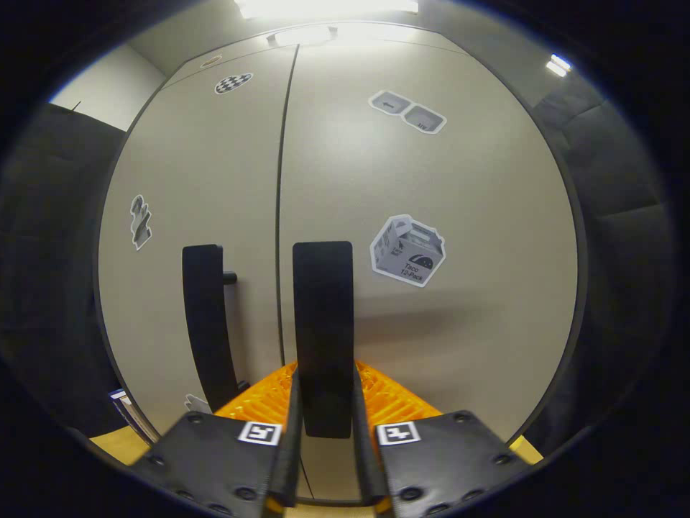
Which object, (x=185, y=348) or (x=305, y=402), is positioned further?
(x=185, y=348)

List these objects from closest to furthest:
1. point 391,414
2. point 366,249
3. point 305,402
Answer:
1. point 391,414
2. point 305,402
3. point 366,249

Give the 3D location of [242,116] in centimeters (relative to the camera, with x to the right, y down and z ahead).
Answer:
(-8.7, -14.5, 15.4)

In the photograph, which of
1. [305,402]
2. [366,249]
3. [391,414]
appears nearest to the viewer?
[391,414]

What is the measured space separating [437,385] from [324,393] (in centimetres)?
8.5

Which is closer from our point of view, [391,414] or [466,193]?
[391,414]

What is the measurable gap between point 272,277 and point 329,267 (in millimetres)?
59

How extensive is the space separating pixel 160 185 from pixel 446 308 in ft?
0.881

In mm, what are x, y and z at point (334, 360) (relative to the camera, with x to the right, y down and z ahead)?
(-4, 55, 102)

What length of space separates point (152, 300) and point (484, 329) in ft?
0.905

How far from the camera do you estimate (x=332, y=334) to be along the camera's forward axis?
0.102 metres

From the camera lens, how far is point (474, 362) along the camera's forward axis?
130 millimetres

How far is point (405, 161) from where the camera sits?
139 mm

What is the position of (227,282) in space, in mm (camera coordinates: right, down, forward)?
(-78, 18, 140)

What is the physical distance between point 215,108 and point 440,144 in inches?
8.46

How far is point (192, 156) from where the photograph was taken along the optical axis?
0.512 ft

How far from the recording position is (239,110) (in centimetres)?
15.4

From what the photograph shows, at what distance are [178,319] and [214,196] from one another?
0.392 feet

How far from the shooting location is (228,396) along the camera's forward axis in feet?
0.349

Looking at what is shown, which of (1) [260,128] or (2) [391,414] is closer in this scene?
(2) [391,414]

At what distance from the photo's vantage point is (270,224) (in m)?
0.146

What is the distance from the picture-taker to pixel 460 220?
5.30 inches

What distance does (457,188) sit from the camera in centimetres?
13.5
